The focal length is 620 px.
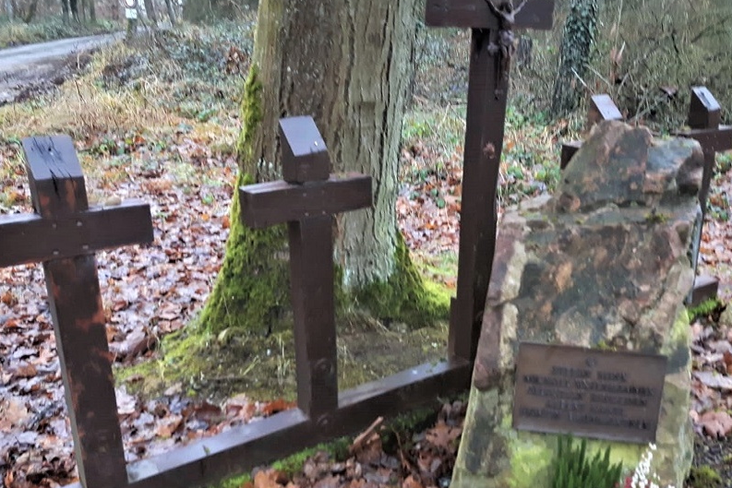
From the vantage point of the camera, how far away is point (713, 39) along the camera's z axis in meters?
11.0

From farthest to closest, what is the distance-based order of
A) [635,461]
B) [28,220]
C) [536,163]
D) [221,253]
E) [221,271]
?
[536,163], [221,253], [221,271], [635,461], [28,220]

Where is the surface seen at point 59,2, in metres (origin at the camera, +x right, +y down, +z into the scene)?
(-15.48, -12.21, 31.75)

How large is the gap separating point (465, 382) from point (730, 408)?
1436mm

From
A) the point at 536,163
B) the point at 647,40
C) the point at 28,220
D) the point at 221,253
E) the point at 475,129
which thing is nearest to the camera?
the point at 28,220

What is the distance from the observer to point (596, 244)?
2547 millimetres

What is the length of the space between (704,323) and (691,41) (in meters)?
8.28

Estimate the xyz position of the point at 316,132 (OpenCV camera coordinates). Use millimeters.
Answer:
(-200, -448, 2508)

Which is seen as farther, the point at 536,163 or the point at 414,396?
the point at 536,163

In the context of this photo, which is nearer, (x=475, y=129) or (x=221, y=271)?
(x=475, y=129)

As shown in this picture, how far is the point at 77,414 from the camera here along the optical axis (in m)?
2.25

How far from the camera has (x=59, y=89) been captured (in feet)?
40.9

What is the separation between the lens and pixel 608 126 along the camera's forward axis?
110 inches

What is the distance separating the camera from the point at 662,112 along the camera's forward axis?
10.1 meters

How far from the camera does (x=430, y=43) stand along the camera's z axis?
14.7 metres

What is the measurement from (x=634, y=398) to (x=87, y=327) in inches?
81.6

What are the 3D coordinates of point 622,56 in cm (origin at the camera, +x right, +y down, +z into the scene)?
(434, -317, 1053)

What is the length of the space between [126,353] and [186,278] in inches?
51.7

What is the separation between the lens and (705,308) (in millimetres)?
4424

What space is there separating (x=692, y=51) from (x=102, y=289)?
399 inches

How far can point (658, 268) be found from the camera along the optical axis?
8.20 feet

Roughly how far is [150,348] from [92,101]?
7965mm

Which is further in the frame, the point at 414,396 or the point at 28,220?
the point at 414,396
